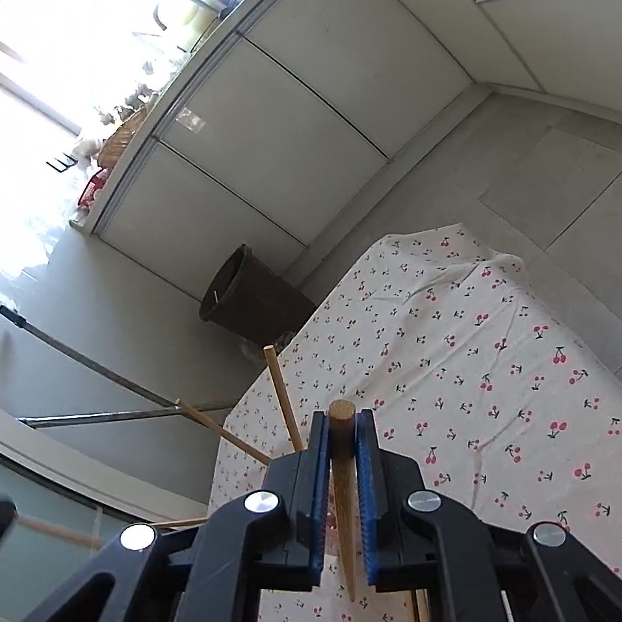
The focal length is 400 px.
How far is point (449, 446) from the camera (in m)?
0.359
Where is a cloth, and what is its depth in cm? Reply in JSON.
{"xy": [434, 335], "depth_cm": 44.8}
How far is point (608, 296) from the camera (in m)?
0.557
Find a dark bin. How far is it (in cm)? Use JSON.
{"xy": [250, 300], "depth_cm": 111.5}
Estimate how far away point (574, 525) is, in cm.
23.0
